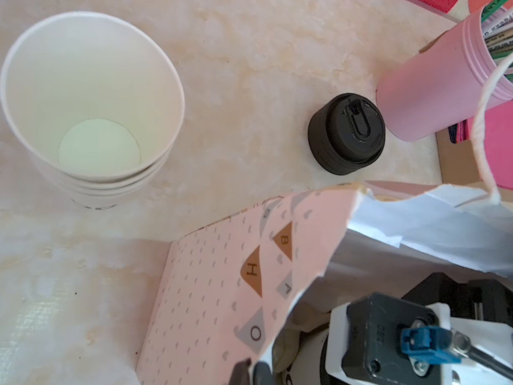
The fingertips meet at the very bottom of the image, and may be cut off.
> What's the along-axis gap between the gripper tips and the black lid? Give it in cm.
About 31.6 centimeters
> Would the gripper have to move left or right to meet the black lid?
Right
